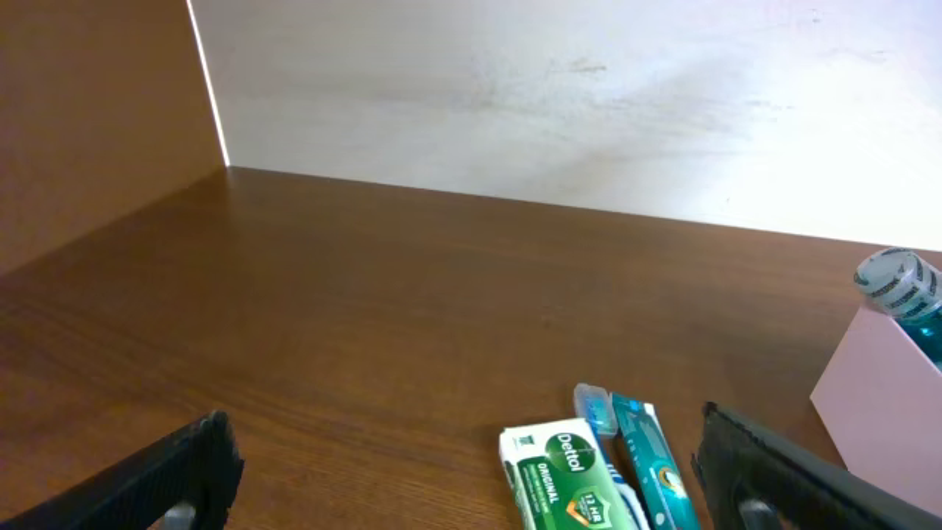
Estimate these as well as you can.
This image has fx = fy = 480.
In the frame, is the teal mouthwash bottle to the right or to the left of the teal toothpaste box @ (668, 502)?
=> right
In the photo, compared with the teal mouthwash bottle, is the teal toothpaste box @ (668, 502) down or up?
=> down
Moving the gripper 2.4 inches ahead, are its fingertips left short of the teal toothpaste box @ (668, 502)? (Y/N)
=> Y.
